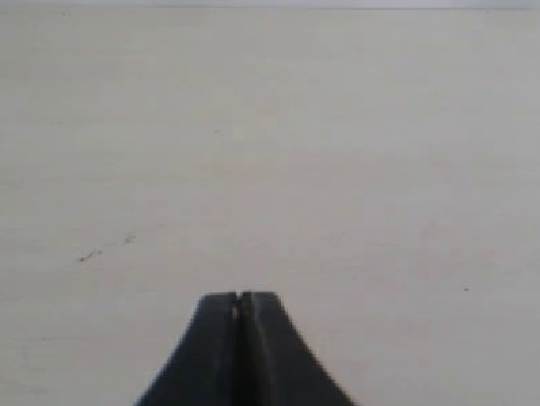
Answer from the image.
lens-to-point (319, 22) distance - 64.6 centimetres
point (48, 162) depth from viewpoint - 43.1 centimetres
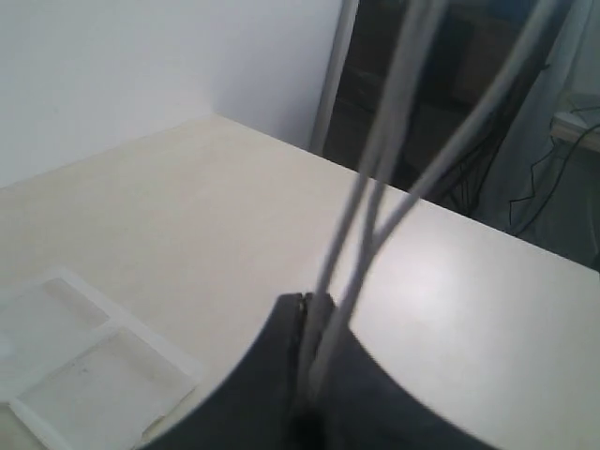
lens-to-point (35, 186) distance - 55.3 centimetres
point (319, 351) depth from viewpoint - 8.7 centimetres
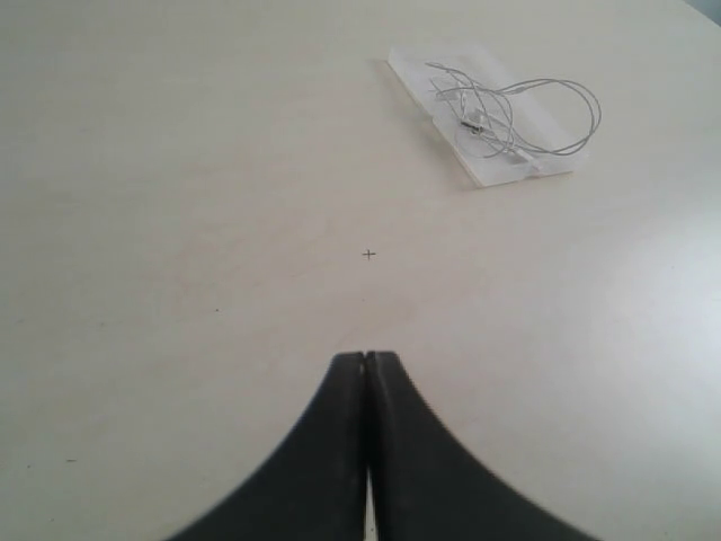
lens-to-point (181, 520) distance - 25.4 centimetres
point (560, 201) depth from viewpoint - 46.5 centimetres
